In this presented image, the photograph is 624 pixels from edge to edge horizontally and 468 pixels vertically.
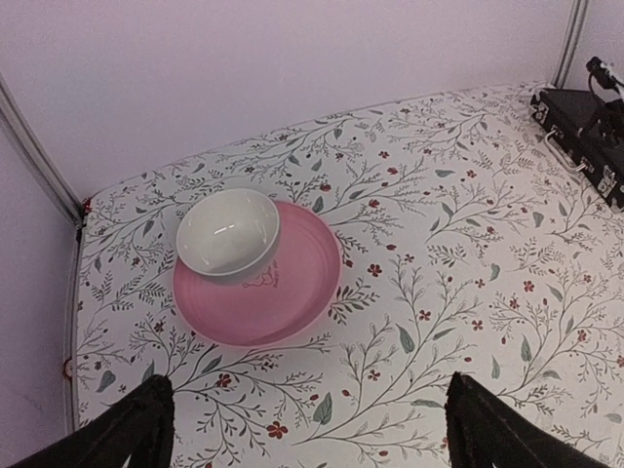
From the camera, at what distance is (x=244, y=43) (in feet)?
1.432

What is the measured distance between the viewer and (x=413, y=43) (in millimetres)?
520

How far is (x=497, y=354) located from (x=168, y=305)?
1.251 ft

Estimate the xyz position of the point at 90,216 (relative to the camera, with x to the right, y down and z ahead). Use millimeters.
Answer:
(-373, -21, 484)

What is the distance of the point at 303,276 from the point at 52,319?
0.384 metres

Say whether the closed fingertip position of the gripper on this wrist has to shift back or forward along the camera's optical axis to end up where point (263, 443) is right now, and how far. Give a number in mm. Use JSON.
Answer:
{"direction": "forward", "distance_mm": 177}

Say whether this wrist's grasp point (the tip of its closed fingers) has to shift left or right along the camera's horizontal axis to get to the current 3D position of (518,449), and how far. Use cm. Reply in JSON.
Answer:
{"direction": "right", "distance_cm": 4.6}

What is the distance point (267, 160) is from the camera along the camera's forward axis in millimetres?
520

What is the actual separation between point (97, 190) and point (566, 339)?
2.459ft

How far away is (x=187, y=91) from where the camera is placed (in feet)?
1.517

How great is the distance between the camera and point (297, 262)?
0.389 metres

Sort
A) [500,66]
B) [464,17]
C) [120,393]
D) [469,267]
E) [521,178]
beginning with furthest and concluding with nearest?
[500,66] → [464,17] → [521,178] → [469,267] → [120,393]

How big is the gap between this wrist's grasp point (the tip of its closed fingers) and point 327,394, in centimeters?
23.1

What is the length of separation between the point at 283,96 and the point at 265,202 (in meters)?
0.252

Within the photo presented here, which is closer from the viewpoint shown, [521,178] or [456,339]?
[456,339]

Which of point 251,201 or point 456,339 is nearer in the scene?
point 456,339

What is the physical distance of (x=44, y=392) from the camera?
302 mm

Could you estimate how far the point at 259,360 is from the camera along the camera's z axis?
1.064 ft

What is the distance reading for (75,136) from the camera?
0.433 metres

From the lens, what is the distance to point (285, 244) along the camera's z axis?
40.4 centimetres

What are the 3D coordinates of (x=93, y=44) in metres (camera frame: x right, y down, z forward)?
(-0.301, -0.258, 0.347)

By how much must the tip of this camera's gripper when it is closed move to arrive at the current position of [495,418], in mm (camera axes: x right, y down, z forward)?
(46, -5, -30)

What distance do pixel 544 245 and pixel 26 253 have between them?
28.86 inches

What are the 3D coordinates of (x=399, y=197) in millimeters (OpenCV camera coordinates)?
(126, -45, 449)

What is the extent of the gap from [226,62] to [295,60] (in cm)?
11.1

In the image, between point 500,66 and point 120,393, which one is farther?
point 500,66

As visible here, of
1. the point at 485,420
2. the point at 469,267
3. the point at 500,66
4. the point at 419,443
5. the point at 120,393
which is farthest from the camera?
the point at 500,66
